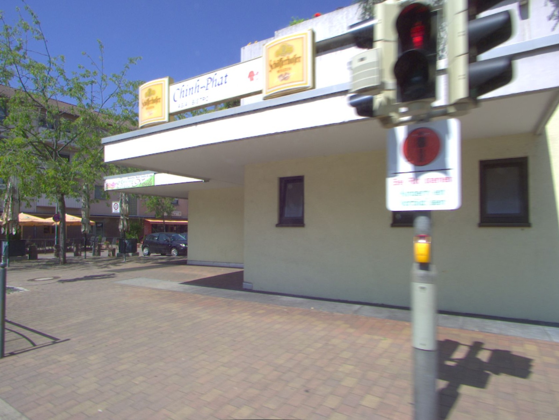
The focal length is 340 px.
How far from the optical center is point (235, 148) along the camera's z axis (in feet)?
20.0

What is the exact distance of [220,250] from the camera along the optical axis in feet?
39.1

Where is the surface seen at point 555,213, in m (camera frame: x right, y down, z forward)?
(3.91, 0.05, 5.09)

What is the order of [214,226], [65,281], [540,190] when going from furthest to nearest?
1. [214,226]
2. [65,281]
3. [540,190]

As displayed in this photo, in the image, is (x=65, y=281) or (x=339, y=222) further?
(x=65, y=281)

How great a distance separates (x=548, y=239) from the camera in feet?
16.7

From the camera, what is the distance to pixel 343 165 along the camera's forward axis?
6.62 meters

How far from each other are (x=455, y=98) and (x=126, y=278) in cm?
877

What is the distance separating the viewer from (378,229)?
20.5ft

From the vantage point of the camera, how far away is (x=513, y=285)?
5.25 m

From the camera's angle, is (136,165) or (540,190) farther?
(136,165)

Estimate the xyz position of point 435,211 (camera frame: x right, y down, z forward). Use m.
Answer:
(1.05, 0.01, 2.37)

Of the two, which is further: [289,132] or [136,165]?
[136,165]

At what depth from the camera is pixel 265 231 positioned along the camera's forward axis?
741 cm

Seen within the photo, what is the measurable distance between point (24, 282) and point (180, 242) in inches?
479

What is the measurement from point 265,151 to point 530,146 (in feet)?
13.4

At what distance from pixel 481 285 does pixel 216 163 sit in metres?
5.34

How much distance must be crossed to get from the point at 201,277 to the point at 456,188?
297 inches

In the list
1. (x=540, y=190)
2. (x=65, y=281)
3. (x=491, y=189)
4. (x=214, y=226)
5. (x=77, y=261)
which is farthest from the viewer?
(x=77, y=261)

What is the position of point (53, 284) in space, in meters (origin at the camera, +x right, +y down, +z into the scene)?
(-5.53, 1.74, 8.07)

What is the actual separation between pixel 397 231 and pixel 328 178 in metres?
1.60

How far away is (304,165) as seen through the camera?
7026mm

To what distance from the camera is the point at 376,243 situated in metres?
6.26
